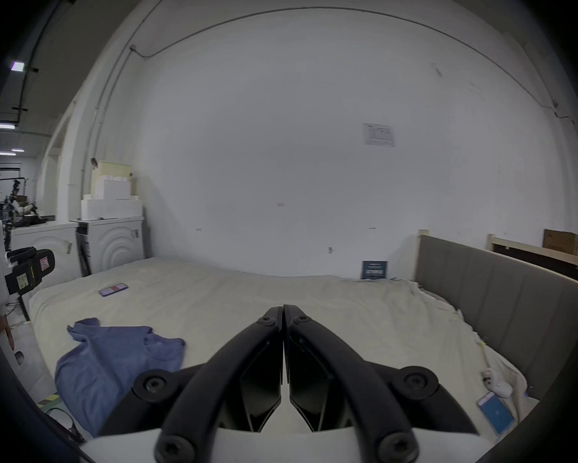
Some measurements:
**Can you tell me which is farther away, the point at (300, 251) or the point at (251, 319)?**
The point at (300, 251).

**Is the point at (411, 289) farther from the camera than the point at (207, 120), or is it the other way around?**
The point at (207, 120).

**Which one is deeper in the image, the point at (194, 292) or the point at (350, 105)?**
The point at (350, 105).

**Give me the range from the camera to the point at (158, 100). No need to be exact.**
Approx. 1288 millimetres.

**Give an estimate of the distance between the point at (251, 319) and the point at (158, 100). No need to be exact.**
Approx. 2214 millimetres.

